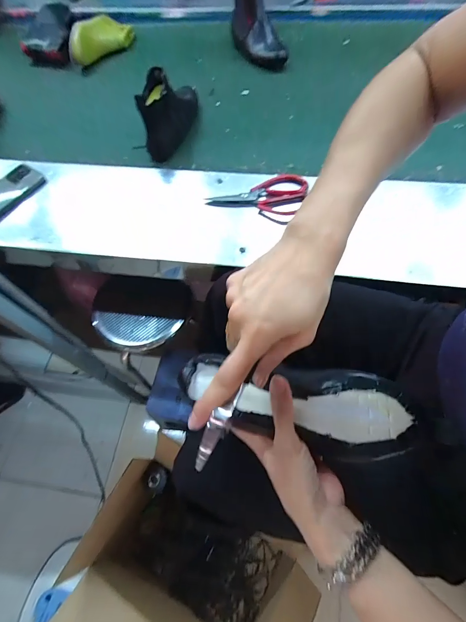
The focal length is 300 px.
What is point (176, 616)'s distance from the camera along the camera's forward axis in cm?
80.2

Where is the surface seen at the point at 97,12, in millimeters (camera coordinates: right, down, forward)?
(-455, -1006, 1015)

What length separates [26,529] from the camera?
3.365ft

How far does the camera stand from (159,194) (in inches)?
26.58

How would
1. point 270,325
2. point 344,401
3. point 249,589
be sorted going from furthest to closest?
point 249,589
point 344,401
point 270,325

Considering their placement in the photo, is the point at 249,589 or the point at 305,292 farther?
the point at 249,589

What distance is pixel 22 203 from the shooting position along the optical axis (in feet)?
2.02

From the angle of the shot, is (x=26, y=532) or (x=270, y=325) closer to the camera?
(x=270, y=325)

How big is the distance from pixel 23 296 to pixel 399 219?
74.7cm

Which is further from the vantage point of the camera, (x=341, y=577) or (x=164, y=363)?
(x=164, y=363)

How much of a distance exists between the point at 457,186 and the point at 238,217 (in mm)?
418

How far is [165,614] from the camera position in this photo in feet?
2.56

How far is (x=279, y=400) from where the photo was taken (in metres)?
0.28

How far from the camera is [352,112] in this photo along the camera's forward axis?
10.42 inches

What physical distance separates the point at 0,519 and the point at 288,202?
139.2cm

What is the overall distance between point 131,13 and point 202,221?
97.1cm

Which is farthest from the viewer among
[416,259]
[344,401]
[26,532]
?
[26,532]

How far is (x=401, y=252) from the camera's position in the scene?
67.1 centimetres

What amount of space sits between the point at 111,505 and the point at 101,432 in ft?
1.42

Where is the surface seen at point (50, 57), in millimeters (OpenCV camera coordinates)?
(-530, -734, 875)

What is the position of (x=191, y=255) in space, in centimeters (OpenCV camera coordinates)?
(-9.1, -12.1, 65.6)

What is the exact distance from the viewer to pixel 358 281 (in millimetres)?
493

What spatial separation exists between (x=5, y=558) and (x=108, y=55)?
1633 millimetres
